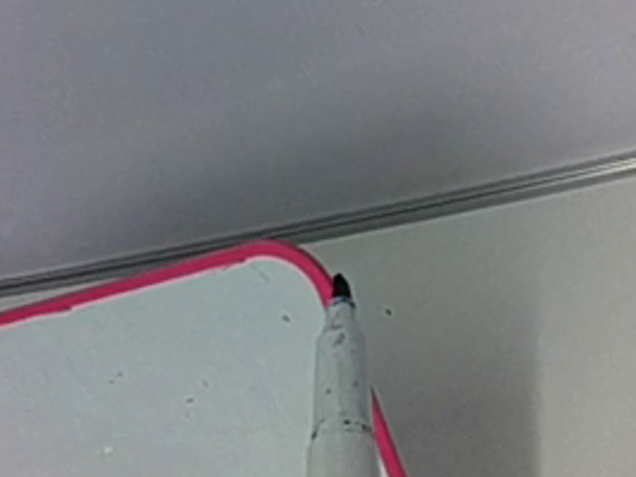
Say whether the white marker at pixel (x=339, y=454) is located less than 20 centimeters from the camera that shot this. Return a boolean.
Answer:
True
Does point (x=85, y=348) fall at a range of less than 70 centimeters from the camera? Return a boolean.
Answer:
True
distance from camera to point (x=118, y=250) (cm)? Leave out the unit.
Answer:
92.8
Please estimate how far the white marker at pixel (x=339, y=454) lies from point (x=118, y=250). Give it in cm. Leave out the unit.
Answer:
84.8
Find the distance between point (x=22, y=245) and the camera. Give it in cm. Leave out the unit.
Answer:
97.2
Work out how far point (x=78, y=396) is from the camera's viewpoint. Give it in cm. Leave out the unit.
Answer:
35.4
Are the camera and point (x=92, y=262) separated by more than 44 centimeters? Return a boolean.
Answer:
True
Please tell me the depth of point (x=90, y=94) as seen from the camera. Give it in cm. Leave out the unit.
Answer:
77.0
